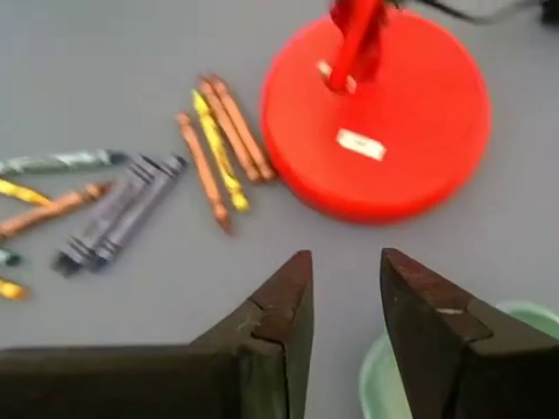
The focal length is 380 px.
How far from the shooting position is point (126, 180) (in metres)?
0.26

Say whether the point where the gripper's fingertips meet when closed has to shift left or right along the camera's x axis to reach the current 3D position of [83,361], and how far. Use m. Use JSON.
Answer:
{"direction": "left", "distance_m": 0.037}

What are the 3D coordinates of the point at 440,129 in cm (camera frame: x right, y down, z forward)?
(9.8, -4.8, 22.3)

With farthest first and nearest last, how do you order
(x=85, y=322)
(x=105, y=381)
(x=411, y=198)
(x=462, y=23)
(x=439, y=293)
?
1. (x=462, y=23)
2. (x=85, y=322)
3. (x=411, y=198)
4. (x=439, y=293)
5. (x=105, y=381)

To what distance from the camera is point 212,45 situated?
28.5cm

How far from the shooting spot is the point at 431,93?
23.0cm

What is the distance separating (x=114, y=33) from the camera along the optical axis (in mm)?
296

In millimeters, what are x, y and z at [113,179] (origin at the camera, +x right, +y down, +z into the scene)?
(-112, -20, 265)

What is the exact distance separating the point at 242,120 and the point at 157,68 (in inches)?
3.18

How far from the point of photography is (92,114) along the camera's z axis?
0.28 meters

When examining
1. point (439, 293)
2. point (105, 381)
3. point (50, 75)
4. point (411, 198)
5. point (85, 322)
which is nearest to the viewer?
point (105, 381)

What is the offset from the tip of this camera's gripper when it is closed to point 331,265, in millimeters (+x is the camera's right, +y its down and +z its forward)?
(14, 16, 128)

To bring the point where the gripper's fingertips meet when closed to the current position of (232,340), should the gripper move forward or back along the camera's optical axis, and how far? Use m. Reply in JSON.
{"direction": "back", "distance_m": 0.048}

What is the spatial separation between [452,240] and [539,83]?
13.3 cm

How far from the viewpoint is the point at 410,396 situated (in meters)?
0.08

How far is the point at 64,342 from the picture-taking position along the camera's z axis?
0.24 metres

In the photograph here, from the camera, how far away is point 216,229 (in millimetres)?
249

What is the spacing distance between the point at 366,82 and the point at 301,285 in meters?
0.19

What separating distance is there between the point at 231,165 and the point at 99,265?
0.10 m

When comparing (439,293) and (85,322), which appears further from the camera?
(85,322)

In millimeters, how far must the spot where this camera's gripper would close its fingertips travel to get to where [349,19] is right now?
128

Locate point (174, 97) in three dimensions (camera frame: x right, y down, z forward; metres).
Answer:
(-0.074, -0.080, 0.277)

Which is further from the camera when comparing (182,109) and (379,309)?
(182,109)

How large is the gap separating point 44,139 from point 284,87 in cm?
17.4

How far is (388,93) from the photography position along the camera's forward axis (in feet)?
0.76

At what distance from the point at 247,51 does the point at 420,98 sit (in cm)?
13.1
